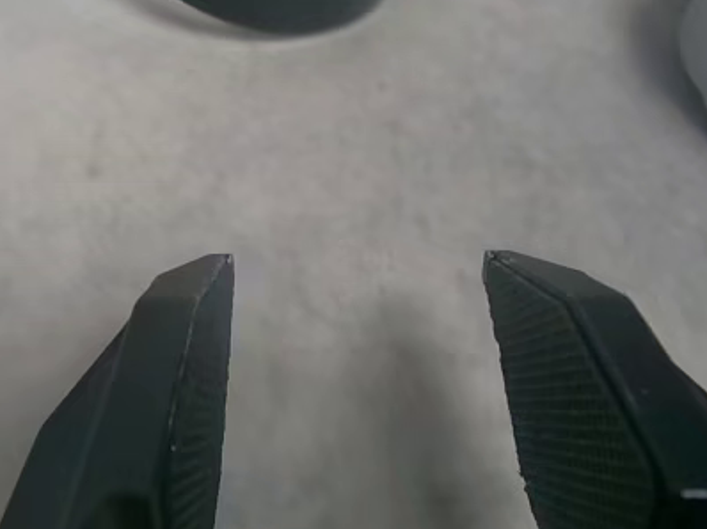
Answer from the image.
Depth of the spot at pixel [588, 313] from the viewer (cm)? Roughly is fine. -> 8 cm
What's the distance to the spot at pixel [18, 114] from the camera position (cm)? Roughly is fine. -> 13 cm
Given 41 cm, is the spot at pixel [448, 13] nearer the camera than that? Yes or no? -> yes
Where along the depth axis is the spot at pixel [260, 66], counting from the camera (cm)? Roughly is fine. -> 16 cm
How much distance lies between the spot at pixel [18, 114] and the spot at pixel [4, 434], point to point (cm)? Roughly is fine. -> 7 cm
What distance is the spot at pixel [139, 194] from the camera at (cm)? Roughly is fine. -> 13 cm
